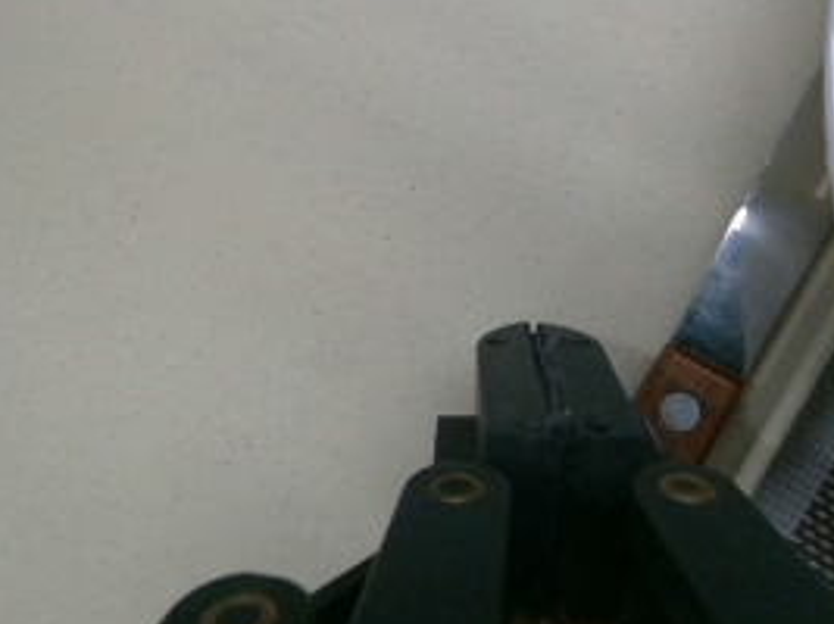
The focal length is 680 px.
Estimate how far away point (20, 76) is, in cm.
14.4
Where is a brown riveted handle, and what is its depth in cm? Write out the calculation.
Pixel: (679, 375)
Opposite edges: (644, 385), (719, 430)
Size in pixels = sqrt((719 - 644)**2 + (430 - 385)**2) = 87 px
True size ~ 1.3 cm
Depth = focal length * true size / size in pixels = 680 * 1.3 / 87 = 10.2 cm
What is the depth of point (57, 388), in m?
0.13
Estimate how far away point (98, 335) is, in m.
0.13
